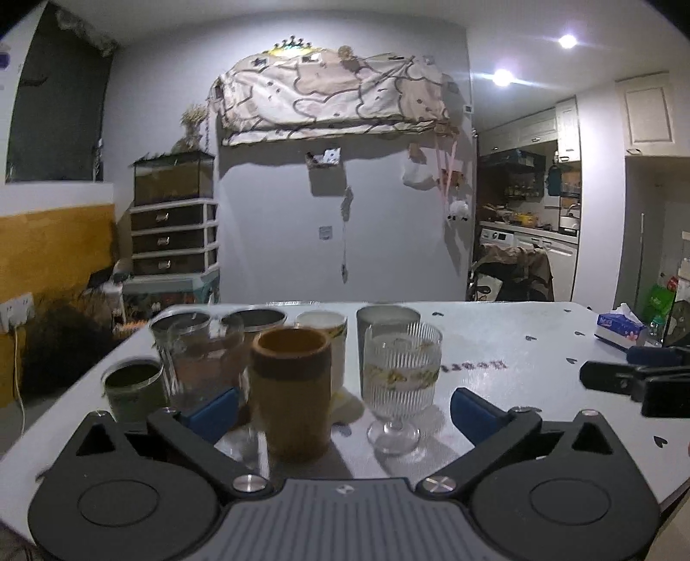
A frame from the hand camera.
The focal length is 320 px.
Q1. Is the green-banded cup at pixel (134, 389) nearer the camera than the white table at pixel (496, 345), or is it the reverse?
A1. The green-banded cup is closer.

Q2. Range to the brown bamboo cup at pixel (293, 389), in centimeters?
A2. I'd say 26.6 cm.

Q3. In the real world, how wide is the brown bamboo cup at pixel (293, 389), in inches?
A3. My estimate is 3.1 in.

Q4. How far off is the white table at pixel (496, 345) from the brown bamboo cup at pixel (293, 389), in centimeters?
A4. I'd say 44.1 cm.

